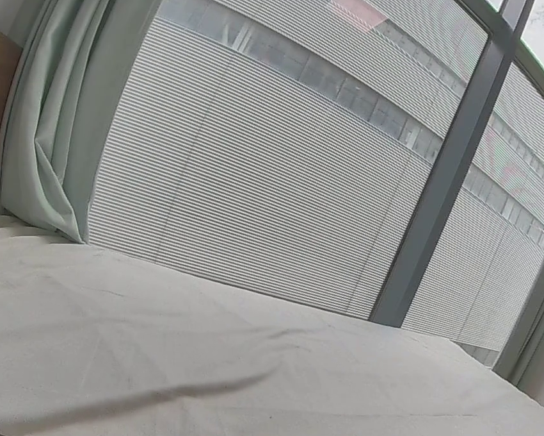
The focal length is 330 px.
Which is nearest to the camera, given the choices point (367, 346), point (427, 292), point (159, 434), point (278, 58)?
point (159, 434)

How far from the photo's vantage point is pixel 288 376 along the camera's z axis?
2.008 ft

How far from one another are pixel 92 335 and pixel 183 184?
694mm

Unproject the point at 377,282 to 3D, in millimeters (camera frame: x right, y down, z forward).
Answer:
(481, 288, 1456)

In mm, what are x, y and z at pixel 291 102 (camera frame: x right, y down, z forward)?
(59, -425, 1245)

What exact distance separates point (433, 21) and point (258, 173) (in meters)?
1.103

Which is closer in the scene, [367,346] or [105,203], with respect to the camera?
[367,346]

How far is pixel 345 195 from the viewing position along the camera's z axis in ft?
4.439

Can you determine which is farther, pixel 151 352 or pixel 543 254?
pixel 543 254

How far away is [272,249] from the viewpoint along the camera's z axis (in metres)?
1.282

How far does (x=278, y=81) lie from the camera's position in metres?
1.221

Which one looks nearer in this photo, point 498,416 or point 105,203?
point 498,416

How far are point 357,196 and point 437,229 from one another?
0.399m

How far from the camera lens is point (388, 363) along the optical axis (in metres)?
0.853

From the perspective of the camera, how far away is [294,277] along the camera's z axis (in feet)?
4.335

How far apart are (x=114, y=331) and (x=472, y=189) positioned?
1.553 m

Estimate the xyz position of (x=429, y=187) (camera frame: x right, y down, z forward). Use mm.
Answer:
(719, -167, 1453)

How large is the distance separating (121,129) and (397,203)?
1117mm

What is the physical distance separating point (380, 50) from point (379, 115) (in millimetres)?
280

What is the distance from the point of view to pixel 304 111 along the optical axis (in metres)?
1.261

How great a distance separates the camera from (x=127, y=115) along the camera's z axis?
107.9 centimetres

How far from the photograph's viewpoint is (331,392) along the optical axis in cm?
58.8

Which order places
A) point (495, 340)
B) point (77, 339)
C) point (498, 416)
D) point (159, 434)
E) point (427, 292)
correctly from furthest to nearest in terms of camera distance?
point (495, 340), point (427, 292), point (498, 416), point (77, 339), point (159, 434)
